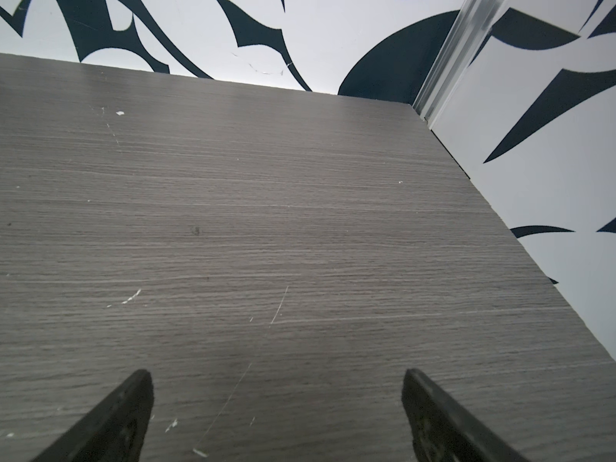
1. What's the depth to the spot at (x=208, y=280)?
16.8 cm
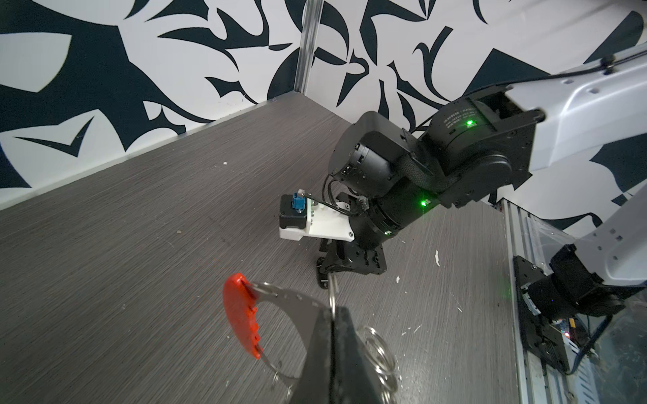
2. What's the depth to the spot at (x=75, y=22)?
29.7 cm
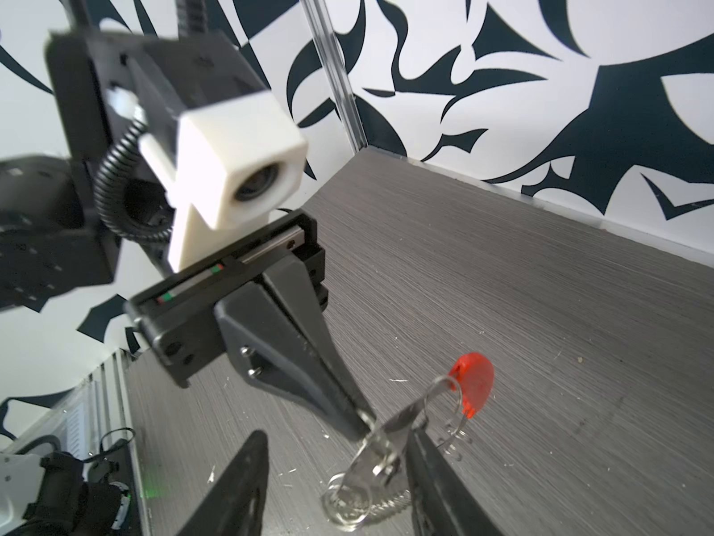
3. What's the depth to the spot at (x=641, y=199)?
41.2 cm
